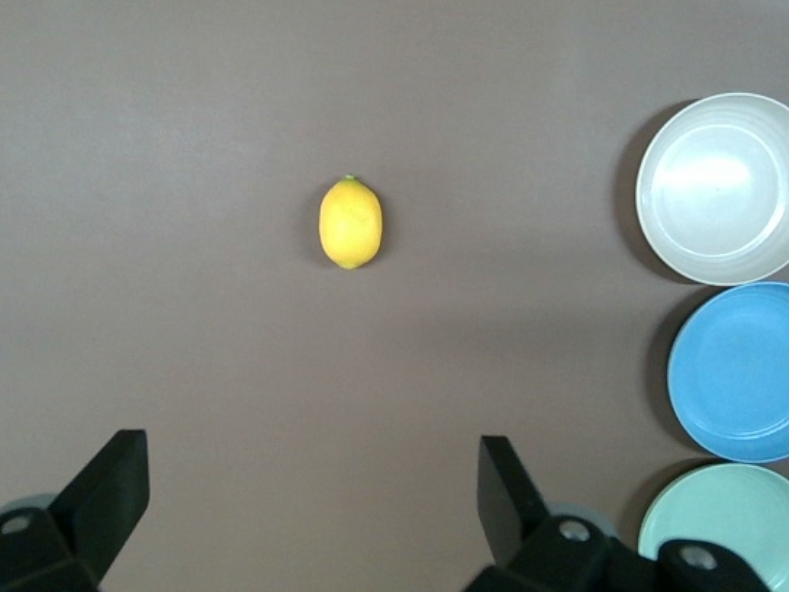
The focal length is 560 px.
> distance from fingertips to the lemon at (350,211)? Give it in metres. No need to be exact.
Approximately 0.38 m
